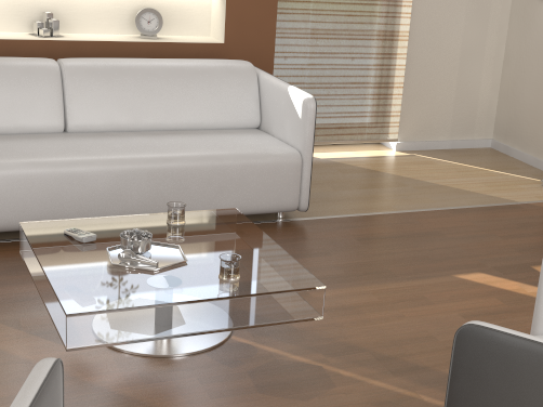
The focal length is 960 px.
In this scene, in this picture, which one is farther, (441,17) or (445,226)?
(441,17)

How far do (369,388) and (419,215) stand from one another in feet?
6.70

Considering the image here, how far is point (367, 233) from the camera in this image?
4.88 metres

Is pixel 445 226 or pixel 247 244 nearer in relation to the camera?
pixel 247 244

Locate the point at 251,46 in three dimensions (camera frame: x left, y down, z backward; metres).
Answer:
(0.12, -0.95, -5.85)

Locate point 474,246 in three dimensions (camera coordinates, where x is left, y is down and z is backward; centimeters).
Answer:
(-103, 22, -480)

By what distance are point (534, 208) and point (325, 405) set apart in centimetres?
276

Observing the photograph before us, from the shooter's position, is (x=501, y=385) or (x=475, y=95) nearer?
(x=501, y=385)

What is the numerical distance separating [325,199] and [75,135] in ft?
4.61

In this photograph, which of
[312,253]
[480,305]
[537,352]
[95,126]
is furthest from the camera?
[95,126]

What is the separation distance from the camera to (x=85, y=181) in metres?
4.46

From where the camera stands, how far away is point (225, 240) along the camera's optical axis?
3772 millimetres

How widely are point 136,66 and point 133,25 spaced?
801 millimetres

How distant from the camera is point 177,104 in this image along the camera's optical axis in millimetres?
5134

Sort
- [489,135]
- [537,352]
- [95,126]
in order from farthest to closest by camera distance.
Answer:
[489,135], [95,126], [537,352]

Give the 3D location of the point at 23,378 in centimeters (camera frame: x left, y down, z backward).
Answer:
(82, 58, -326)

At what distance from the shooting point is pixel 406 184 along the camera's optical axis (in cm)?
579

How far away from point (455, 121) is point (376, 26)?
97cm

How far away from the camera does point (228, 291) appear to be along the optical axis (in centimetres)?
329

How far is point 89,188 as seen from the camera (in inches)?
176

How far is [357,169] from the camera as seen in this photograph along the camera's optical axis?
19.8ft

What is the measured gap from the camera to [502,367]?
2.25 m

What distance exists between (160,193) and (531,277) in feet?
5.90
